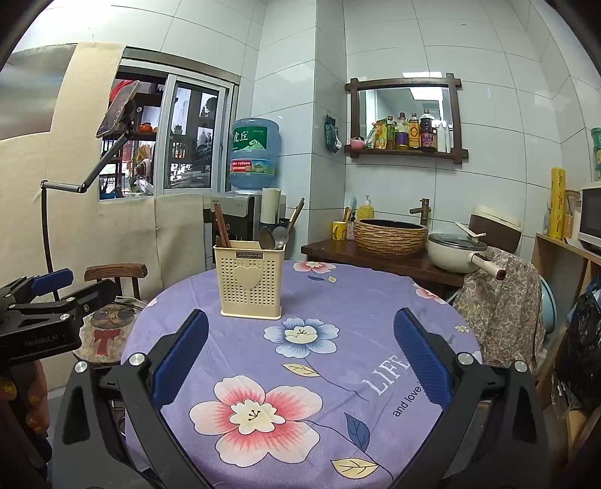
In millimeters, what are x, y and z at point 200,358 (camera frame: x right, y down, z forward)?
(-165, 192, 324)

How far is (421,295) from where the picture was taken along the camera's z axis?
58.6cm

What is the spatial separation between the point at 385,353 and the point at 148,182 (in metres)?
1.276

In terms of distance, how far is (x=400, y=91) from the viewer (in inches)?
44.25

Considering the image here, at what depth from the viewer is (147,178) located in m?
1.048

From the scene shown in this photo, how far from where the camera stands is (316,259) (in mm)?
1186

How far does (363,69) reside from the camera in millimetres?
1235

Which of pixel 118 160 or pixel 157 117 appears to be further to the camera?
pixel 157 117

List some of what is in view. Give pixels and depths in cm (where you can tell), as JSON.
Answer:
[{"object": "water dispenser", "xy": [252, 158]}, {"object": "utensil holder", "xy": [250, 280], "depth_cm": 45.3}, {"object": "table", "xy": [338, 293], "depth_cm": 61.5}, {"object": "woven basin", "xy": [391, 237], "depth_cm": 94.2}, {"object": "pan", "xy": [456, 252], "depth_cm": 73.5}]

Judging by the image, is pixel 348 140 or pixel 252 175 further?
pixel 348 140

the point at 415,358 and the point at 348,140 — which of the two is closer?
the point at 415,358

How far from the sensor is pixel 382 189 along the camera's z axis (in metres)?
1.338

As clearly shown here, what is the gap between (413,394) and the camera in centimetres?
25.3

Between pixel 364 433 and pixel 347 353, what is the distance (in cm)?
17.3

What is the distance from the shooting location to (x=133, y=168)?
3.195 ft

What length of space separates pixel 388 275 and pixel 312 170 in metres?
0.692

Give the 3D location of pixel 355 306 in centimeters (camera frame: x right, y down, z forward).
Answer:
(13.6, 15.6, 53.9)

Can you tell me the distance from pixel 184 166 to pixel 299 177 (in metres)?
0.673
